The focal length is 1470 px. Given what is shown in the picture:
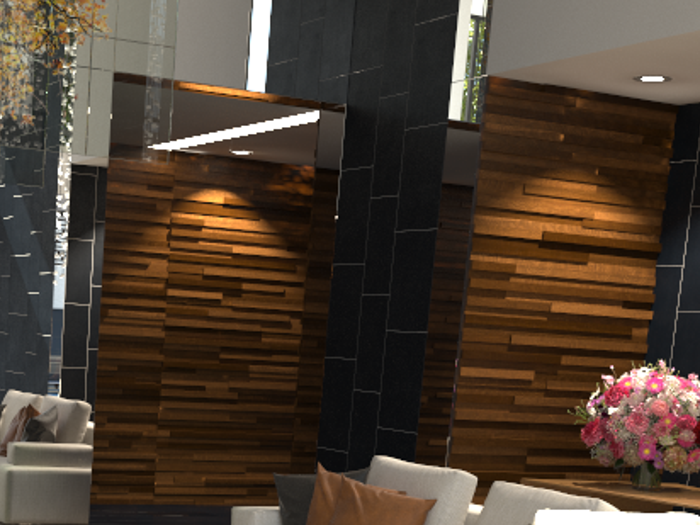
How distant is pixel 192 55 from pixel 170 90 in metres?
1.13

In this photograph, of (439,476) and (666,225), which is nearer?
(439,476)

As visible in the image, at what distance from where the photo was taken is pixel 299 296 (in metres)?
12.6

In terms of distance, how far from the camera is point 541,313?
27.7 ft

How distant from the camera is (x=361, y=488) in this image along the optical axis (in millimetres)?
6717

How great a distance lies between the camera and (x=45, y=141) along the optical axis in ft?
24.3

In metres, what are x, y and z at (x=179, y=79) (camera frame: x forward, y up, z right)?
(8.82, 1.02, -0.99)

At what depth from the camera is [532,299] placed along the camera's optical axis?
8.41 meters

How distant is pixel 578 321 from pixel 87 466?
9.49 ft

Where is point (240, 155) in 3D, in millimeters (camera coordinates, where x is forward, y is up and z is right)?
(12143, 821, -881)

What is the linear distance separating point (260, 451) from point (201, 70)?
173 inches

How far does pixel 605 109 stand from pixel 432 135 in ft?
3.05

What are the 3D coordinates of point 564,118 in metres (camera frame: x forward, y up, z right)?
(8.50, 0.72, 1.12)

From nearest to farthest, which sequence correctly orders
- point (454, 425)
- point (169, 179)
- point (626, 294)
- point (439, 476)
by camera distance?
point (439, 476), point (454, 425), point (626, 294), point (169, 179)

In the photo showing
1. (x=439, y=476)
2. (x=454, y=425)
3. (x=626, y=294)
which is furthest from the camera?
(x=626, y=294)

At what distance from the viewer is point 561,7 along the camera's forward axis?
307 inches

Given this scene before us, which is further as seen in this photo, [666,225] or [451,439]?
[666,225]

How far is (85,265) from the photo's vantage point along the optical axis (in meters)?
8.49

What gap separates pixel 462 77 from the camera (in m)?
8.42

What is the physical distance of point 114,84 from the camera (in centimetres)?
761

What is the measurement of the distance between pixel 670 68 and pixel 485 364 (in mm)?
1691

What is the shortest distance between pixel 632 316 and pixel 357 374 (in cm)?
159

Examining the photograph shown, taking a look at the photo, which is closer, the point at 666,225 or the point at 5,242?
the point at 5,242
